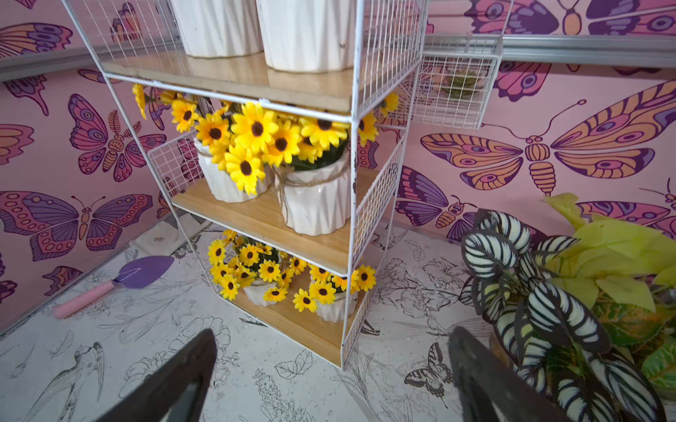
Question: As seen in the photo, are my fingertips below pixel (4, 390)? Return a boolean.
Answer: false

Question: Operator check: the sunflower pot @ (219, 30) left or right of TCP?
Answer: left

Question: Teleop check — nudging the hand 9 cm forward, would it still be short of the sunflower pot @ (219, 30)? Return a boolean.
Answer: true

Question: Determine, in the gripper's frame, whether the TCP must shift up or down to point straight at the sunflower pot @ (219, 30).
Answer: up

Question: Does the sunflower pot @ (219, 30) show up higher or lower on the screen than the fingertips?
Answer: higher

